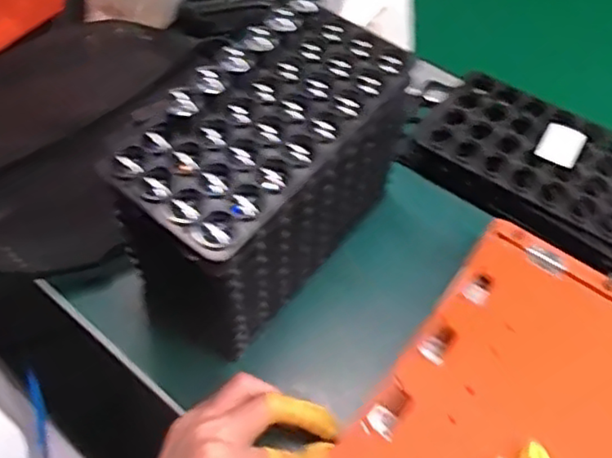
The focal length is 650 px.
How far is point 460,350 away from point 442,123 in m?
0.214

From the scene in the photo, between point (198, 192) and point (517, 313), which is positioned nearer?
point (198, 192)

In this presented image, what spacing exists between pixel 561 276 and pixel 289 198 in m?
0.210

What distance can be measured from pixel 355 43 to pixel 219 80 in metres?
0.102

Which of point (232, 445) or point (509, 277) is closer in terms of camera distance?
point (232, 445)

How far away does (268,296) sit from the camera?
45.5 cm

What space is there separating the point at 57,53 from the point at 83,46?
24 millimetres

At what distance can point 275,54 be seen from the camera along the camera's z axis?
16.07 inches

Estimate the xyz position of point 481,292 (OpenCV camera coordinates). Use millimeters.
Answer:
(115, 41, 444)

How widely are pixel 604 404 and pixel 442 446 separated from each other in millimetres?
108

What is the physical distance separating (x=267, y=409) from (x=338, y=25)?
256 millimetres

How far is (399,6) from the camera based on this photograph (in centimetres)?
51.5

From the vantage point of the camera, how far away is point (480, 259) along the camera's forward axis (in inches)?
18.47

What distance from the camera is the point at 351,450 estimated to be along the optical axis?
35.1 centimetres

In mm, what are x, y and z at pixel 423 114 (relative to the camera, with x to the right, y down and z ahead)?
(104, -103, 583)

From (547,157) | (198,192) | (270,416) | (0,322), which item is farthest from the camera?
(0,322)

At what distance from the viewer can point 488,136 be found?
53.8 centimetres

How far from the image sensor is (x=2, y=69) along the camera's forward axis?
1.804 ft

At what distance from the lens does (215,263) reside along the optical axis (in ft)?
1.143

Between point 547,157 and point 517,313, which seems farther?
point 547,157

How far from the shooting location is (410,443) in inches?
14.18

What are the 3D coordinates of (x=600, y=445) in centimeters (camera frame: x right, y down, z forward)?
(16.2, 11.8, 38.6)

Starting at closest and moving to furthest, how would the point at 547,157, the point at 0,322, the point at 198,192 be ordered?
the point at 198,192
the point at 547,157
the point at 0,322
